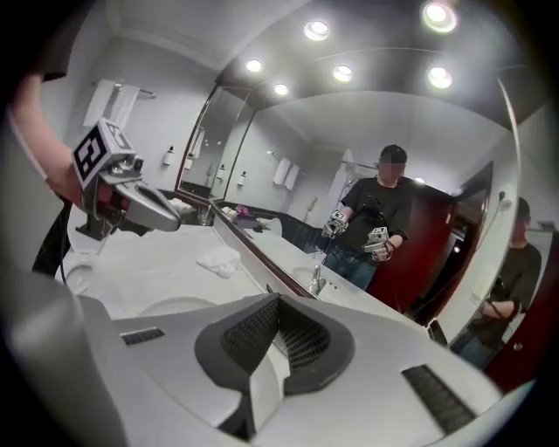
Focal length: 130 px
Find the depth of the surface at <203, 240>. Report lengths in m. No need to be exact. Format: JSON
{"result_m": 0.67}

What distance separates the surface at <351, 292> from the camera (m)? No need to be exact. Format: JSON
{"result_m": 0.69}

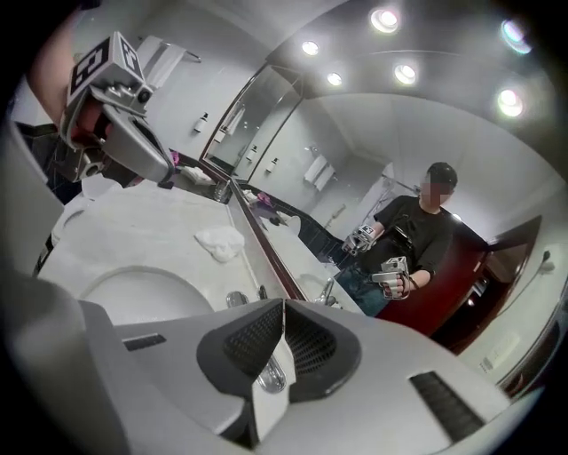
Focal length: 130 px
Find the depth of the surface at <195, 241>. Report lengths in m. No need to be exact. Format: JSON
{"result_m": 0.42}

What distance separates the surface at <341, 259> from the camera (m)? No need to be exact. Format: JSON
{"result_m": 2.31}

